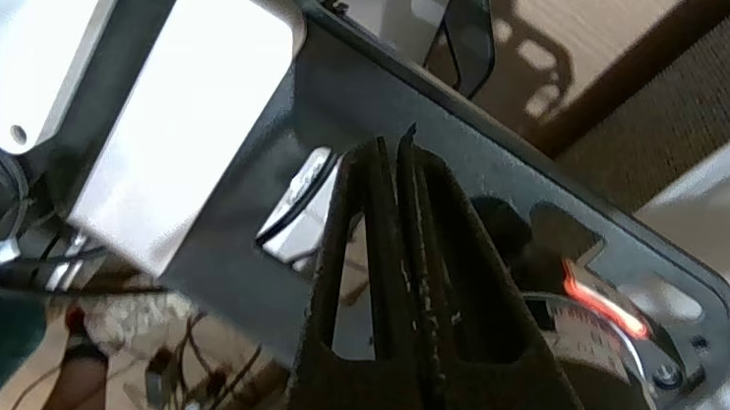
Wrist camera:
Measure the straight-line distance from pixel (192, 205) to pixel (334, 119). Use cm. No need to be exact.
8 cm
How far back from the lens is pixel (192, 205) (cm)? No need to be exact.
28 cm
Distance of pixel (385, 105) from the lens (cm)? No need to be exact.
26 cm
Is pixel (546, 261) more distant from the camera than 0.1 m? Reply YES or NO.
YES
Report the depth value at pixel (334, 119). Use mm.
260 mm
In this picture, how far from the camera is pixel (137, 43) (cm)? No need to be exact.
26 cm
